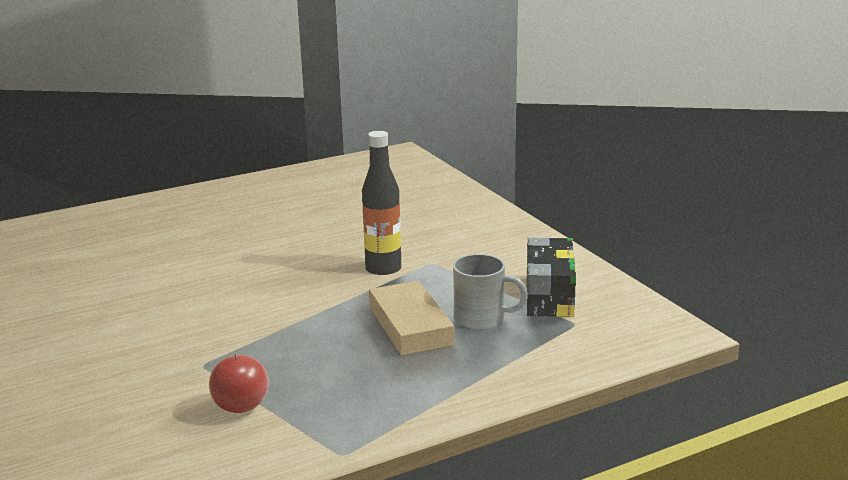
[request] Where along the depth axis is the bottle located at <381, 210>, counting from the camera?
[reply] The camera sees the bottle located at <381, 210> at a depth of 1.68 metres.
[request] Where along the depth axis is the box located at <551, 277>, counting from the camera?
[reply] The camera sees the box located at <551, 277> at a depth of 1.56 metres.
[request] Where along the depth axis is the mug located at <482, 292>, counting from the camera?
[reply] The camera sees the mug located at <482, 292> at a depth of 1.54 metres.
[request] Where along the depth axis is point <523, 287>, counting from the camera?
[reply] The camera sees point <523, 287> at a depth of 1.54 metres.
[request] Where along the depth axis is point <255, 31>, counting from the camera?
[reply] The camera sees point <255, 31> at a depth of 4.90 metres.
